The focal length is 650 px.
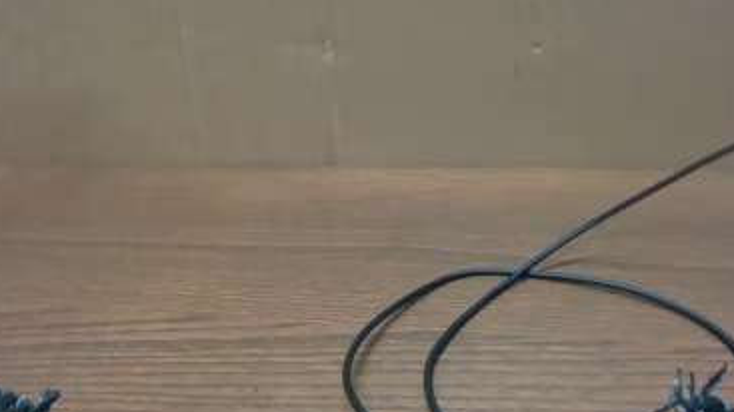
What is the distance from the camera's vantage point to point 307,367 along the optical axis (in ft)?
1.286

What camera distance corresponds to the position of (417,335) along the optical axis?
41.2cm

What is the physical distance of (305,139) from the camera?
66.0 cm

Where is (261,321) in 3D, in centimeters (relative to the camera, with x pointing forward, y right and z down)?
(43.7, -7.1, 7.7)

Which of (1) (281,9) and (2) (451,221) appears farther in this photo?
(1) (281,9)

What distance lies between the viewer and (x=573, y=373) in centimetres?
37.0

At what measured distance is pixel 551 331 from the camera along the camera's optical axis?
15.92 inches

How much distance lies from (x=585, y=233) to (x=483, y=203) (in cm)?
9.4

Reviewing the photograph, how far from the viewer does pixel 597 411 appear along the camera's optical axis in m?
0.344

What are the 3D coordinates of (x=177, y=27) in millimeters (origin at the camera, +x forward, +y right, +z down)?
(635, -188, -177)

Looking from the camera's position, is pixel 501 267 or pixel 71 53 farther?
pixel 71 53

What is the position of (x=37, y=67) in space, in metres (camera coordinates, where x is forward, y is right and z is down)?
(0.685, -0.353, -0.149)

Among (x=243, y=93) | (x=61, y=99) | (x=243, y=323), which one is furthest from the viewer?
(x=61, y=99)

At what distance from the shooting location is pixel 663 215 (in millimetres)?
523

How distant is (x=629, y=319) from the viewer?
409 millimetres

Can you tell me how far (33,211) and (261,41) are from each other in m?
0.274

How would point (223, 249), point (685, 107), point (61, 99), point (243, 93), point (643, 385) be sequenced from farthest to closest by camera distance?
point (61, 99) → point (243, 93) → point (685, 107) → point (223, 249) → point (643, 385)

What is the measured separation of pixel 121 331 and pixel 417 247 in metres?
0.223

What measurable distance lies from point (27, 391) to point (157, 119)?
0.357 metres

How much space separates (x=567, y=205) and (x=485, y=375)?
0.748 feet

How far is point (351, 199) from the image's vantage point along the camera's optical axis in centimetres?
59.2

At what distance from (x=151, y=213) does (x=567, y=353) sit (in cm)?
39.0

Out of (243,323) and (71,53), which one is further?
(71,53)
